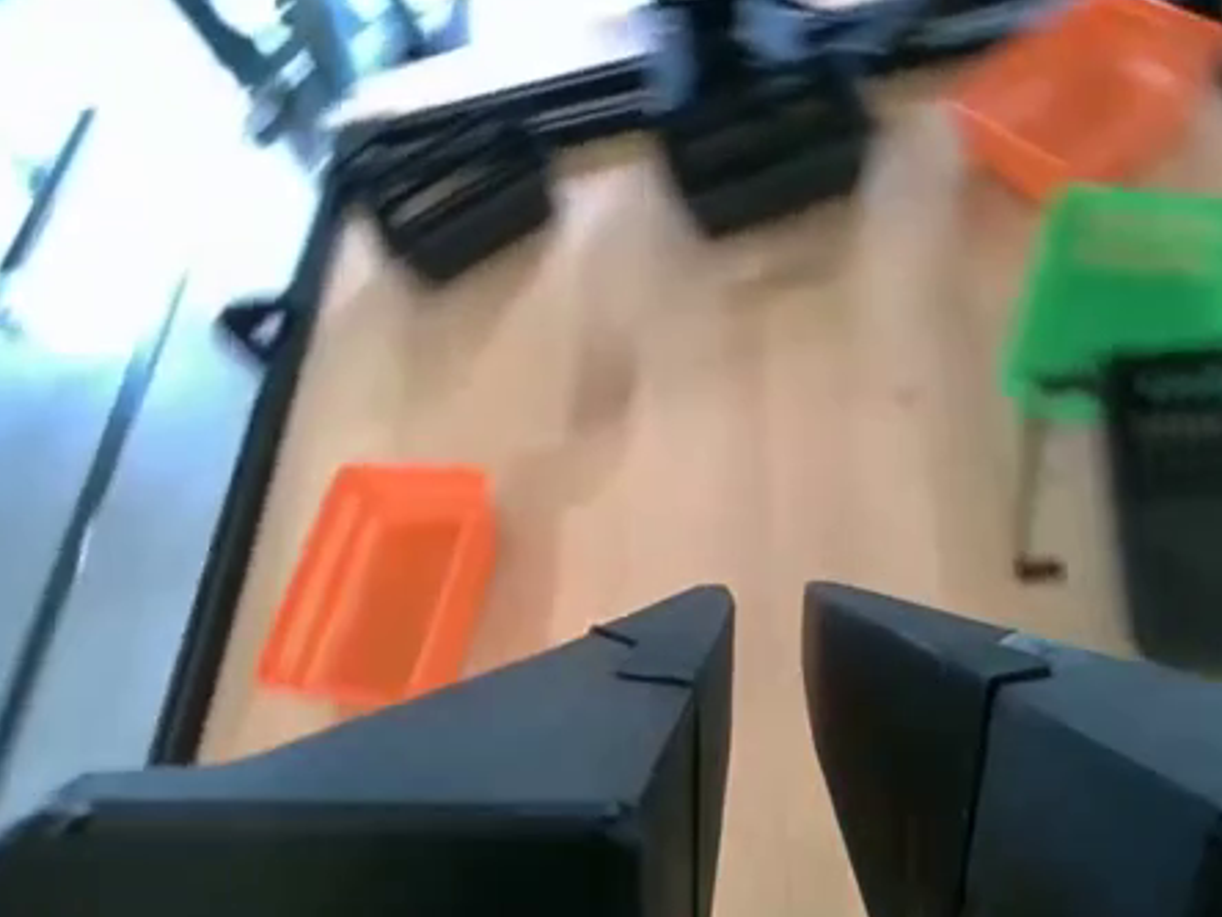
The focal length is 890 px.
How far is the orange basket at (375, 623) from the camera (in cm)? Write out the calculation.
True size ≈ 12.4 cm
Opposite edges: (303, 556), (477, 609)
Size in pixels = sqrt((477 - 303)^2 + (609 - 556)^2) = 182 px
Depth = focal length * true size / size in pixels = 890 * 12.4 / 182 = 60.6 cm
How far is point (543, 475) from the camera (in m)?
0.635
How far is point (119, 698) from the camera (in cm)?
178.7
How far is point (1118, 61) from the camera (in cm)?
65.7
